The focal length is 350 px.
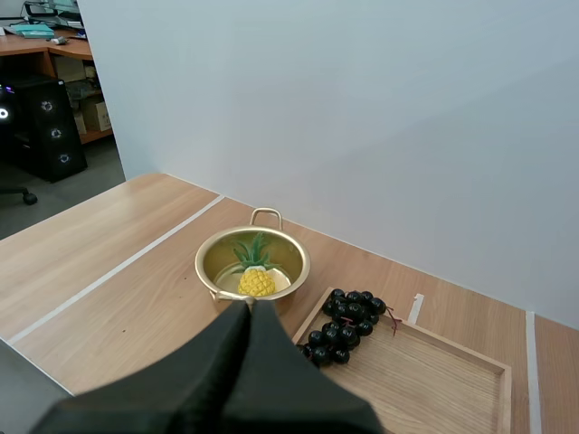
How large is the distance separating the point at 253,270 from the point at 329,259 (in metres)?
0.173

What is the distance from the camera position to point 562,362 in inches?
19.20

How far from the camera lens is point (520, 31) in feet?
1.303

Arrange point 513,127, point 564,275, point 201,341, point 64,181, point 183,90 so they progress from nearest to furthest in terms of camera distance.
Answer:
1. point 201,341
2. point 513,127
3. point 564,275
4. point 183,90
5. point 64,181

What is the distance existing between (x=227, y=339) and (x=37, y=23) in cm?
312.9

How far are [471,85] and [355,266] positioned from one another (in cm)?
33.1

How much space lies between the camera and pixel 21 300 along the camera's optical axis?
0.507 metres

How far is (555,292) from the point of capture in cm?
52.7

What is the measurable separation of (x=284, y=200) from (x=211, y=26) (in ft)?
1.083

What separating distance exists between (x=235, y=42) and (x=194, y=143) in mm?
242

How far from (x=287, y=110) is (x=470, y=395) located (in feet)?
1.612

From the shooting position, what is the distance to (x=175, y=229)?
0.675m

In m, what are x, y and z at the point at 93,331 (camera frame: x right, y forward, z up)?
(-0.269, 0.473, -0.152)

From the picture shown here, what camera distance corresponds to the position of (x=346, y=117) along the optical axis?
552mm

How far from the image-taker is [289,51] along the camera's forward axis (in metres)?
0.540

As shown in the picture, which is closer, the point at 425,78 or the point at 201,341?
the point at 201,341

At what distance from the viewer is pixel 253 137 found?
0.661m

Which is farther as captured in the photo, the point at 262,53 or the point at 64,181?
the point at 64,181

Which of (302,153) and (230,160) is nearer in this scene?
(302,153)

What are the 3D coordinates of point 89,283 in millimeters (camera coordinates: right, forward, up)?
(-316, 543, -99)

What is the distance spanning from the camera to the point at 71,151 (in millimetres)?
2080

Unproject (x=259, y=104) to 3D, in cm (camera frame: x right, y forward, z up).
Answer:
(-5.8, 61.7, 20.3)

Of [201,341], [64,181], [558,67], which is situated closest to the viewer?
[201,341]
